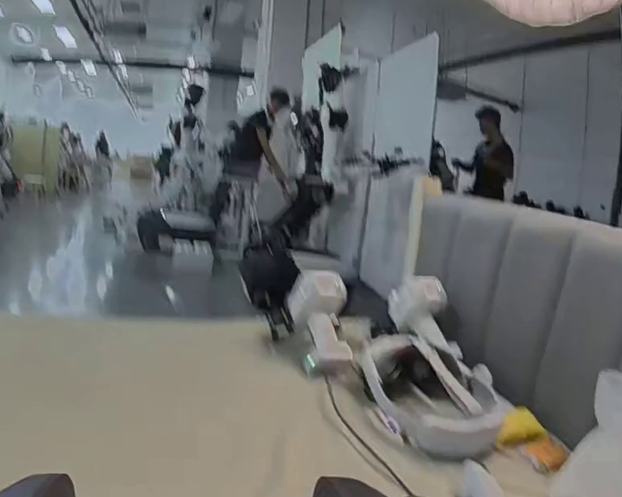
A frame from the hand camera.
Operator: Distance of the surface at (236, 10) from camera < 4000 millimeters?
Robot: no
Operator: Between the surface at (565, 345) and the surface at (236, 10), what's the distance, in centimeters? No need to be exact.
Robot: That's roughly 713 centimeters.
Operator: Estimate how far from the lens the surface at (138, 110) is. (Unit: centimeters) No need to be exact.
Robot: Its depth is about 633 centimeters.
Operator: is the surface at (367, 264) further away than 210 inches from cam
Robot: no
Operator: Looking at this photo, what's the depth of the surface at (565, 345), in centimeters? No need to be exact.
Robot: The camera is 71 centimeters from the surface at (565, 345).
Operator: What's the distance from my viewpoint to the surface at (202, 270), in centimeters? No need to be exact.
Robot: The depth is 349 centimeters.
